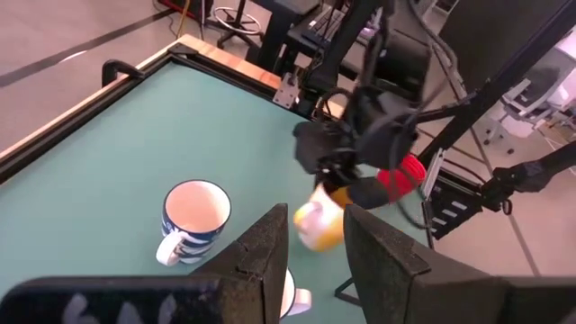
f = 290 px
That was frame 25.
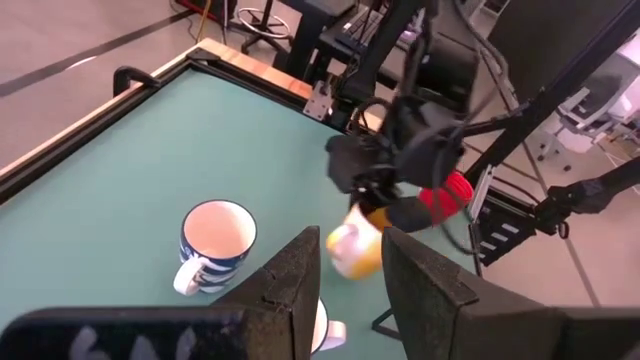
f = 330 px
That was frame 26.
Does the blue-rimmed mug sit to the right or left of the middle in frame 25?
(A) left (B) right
A
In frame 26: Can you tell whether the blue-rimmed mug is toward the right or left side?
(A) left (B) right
A
